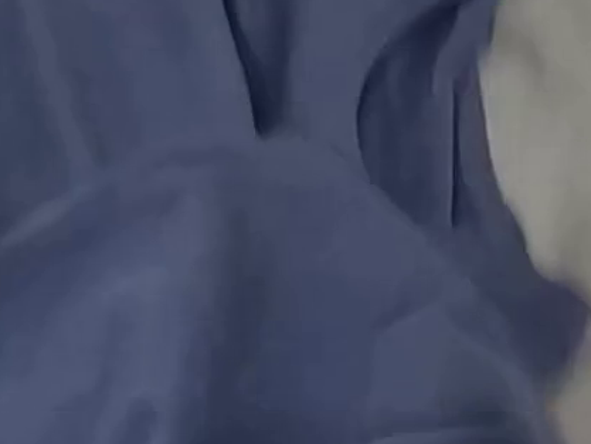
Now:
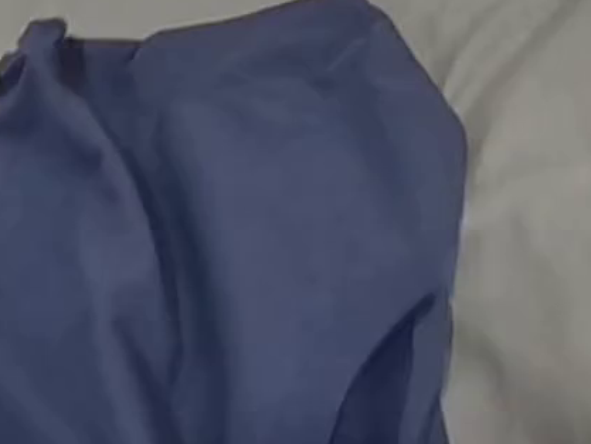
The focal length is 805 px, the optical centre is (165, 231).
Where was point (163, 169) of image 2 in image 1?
out of view
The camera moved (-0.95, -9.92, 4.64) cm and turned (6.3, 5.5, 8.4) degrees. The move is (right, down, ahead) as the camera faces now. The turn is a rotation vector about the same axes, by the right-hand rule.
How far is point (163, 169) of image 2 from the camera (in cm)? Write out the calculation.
Match in image 1: out of view, so can't triangulate
Depth ≈ 37.2 cm
